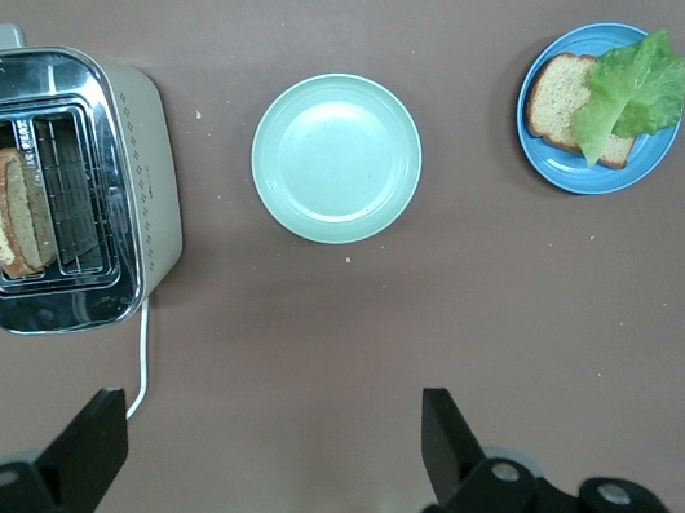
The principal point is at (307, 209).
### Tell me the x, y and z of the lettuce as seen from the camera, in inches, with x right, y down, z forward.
[14.7, -5.7, 22.1]

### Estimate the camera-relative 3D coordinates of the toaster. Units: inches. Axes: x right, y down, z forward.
[-7.3, -2.9, 16.4]

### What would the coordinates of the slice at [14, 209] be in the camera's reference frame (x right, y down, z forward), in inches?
[-9.1, 0.0, 15.5]

